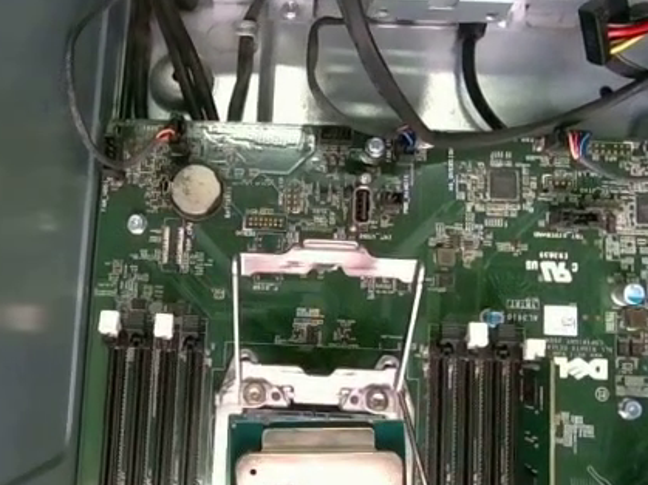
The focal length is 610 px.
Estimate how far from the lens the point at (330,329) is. I'd say 24.0 centimetres.
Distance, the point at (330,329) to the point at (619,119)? The distance is about 15.4 centimetres.
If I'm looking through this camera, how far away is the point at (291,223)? It's 24.6 centimetres away.
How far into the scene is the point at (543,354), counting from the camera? 22.1 centimetres, roughly.
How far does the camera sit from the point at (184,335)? 22.5 centimetres, roughly.
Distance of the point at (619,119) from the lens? I'd say 27.1 centimetres.
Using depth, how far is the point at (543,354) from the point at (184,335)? I'd say 13.0 centimetres.
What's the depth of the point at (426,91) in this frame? It's roughly 27.1 centimetres from the lens.
